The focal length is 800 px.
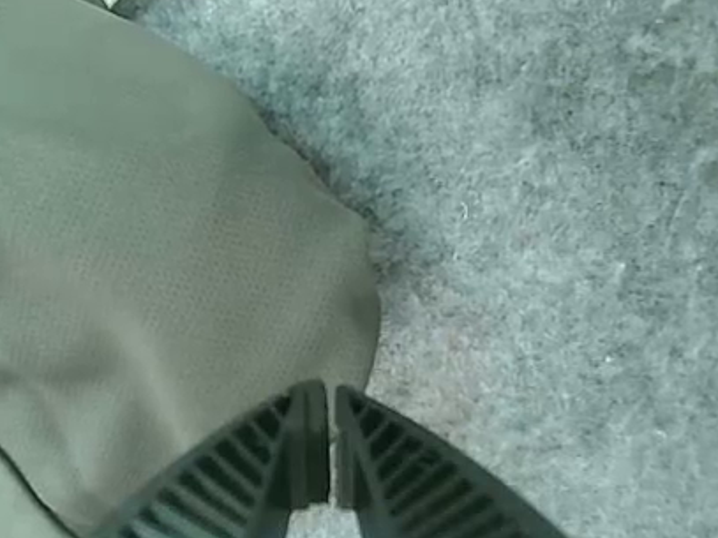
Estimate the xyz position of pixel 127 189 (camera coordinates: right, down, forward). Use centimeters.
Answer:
(-4.2, -1.4, 14.6)

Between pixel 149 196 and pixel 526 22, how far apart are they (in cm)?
9.6

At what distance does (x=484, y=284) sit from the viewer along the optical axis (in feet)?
0.654

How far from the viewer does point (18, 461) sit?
0.542ft

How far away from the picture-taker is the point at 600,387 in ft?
0.659

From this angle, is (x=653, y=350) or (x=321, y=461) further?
(x=653, y=350)

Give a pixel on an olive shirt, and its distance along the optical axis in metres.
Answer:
[57,256], 0.145 metres

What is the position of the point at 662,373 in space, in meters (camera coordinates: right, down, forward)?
(0.075, 0.026, 0.200)

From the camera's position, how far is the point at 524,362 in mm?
201

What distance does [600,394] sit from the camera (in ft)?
0.660

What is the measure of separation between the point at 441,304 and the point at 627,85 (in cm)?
6.8

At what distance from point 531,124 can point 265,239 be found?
7.5 cm

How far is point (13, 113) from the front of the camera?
0.484 feet

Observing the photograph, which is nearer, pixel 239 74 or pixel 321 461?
pixel 321 461

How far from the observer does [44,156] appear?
0.470 ft

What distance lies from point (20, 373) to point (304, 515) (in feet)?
0.272

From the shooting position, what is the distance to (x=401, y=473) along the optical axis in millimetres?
106
